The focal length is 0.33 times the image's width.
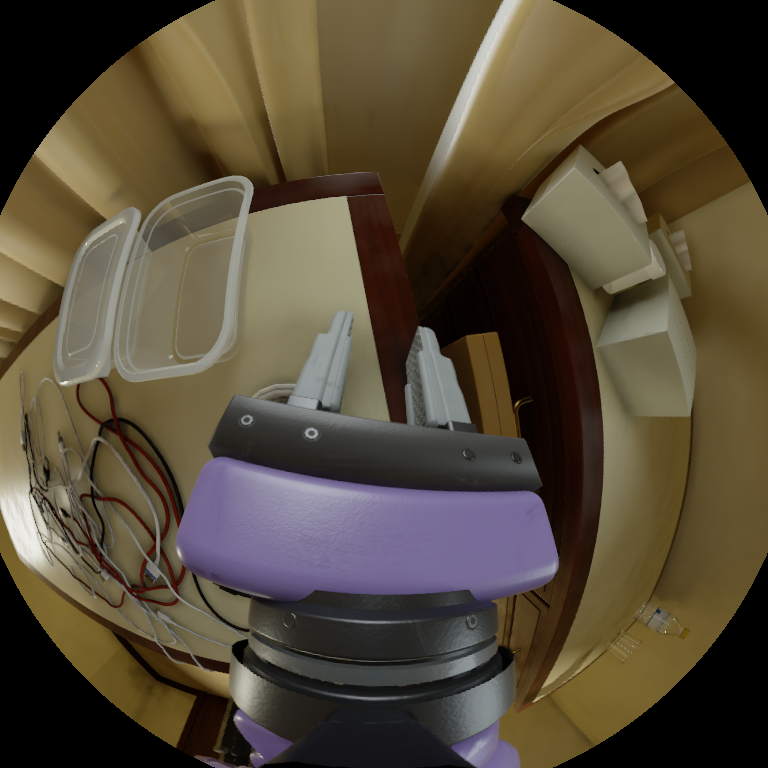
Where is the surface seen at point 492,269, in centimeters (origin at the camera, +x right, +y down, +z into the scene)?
(14.1, -14.9, 28.5)

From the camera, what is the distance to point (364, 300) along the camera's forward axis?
0.536ft

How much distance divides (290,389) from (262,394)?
0.018 m

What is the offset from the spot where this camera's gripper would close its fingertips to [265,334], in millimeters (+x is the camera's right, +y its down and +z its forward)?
(-77, -6, 1)

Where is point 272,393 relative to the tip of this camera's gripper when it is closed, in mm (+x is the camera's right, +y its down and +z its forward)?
(-64, 33, -11)

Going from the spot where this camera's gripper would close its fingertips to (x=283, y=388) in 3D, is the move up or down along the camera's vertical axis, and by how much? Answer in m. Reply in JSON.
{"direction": "down", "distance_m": 0.030}

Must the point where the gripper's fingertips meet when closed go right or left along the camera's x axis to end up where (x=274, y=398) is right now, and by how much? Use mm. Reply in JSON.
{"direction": "left", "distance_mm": 65}

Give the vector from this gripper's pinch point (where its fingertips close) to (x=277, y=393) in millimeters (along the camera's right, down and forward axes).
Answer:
(-61, 33, -11)

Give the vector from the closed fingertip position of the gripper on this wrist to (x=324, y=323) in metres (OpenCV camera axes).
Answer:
(-0.037, -0.012, 0.007)

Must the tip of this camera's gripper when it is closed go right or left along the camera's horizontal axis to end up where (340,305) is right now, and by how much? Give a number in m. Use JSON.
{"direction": "left", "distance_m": 0.027}

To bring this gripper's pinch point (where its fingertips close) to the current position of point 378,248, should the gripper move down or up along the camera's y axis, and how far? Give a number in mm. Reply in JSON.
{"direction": "up", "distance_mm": 72}

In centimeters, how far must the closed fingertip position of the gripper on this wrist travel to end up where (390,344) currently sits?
1.4

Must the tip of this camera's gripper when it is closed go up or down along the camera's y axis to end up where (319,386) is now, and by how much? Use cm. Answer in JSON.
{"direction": "down", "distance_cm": 2.8}

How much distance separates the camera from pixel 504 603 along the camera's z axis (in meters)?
0.336

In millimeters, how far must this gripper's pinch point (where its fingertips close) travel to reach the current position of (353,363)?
24

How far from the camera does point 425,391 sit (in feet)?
0.336

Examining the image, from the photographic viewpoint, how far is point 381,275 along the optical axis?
16.6 centimetres

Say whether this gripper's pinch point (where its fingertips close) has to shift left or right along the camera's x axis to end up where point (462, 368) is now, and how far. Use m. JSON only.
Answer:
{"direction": "right", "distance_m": 0.075}
